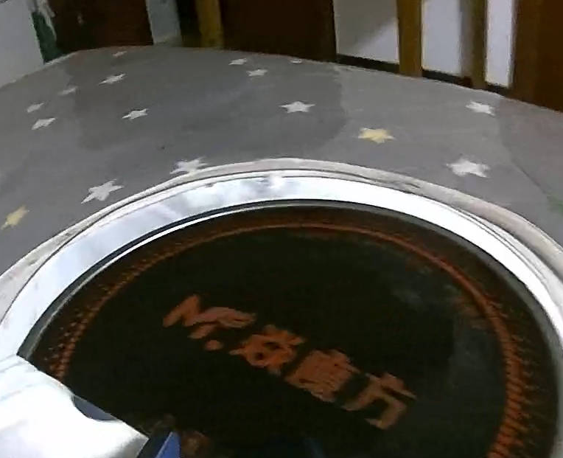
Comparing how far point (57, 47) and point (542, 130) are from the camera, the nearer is point (542, 130).
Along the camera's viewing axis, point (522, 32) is 1811mm out.
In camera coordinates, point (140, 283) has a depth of 252mm.
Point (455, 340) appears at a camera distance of 207mm.
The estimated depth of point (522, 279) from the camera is 235mm.
